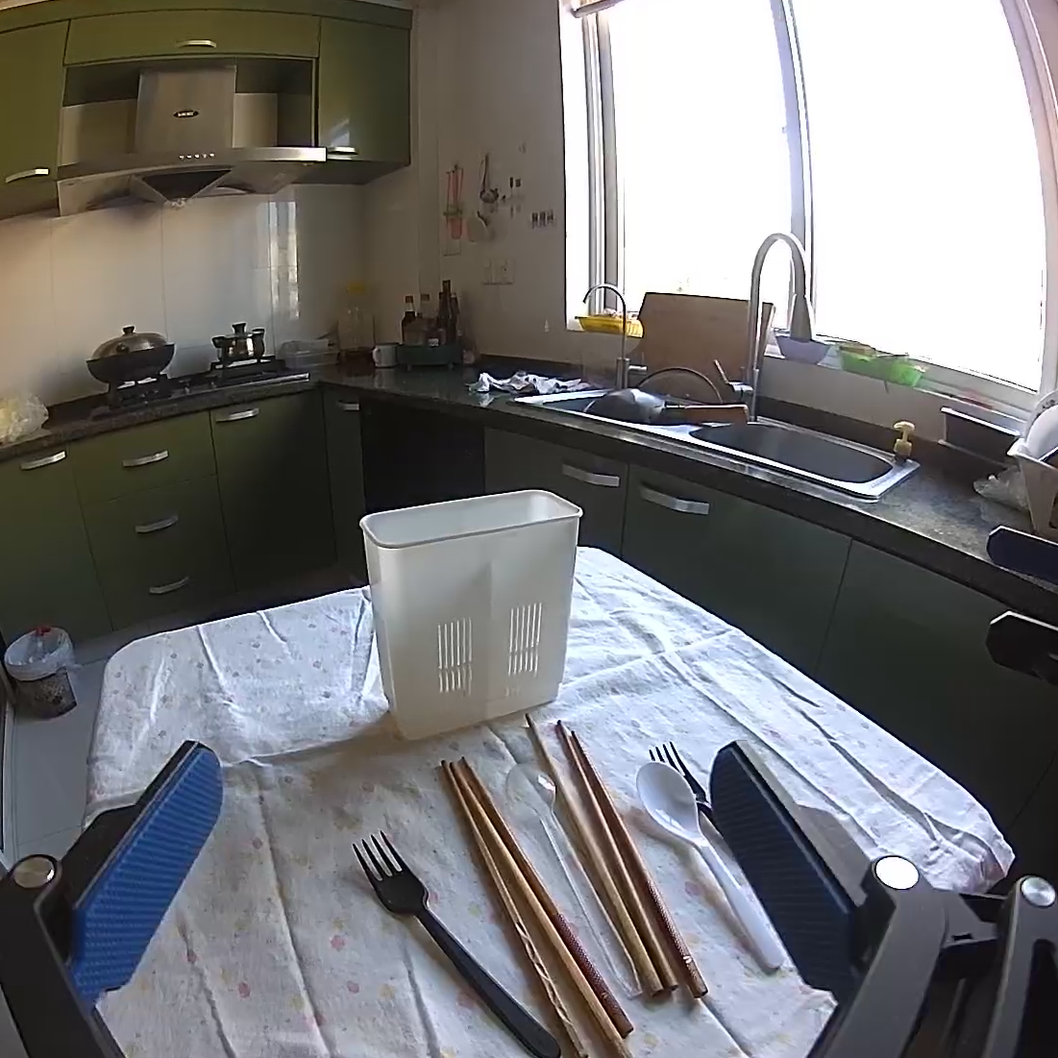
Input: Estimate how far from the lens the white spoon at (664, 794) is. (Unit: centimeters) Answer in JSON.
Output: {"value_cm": 35.7}
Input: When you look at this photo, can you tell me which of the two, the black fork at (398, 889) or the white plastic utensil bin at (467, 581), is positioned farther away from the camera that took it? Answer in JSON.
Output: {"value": "white plastic utensil bin"}
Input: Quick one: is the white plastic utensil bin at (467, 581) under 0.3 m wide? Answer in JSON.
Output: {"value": true}
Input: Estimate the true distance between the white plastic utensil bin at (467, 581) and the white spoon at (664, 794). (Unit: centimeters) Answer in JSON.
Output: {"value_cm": 19.1}
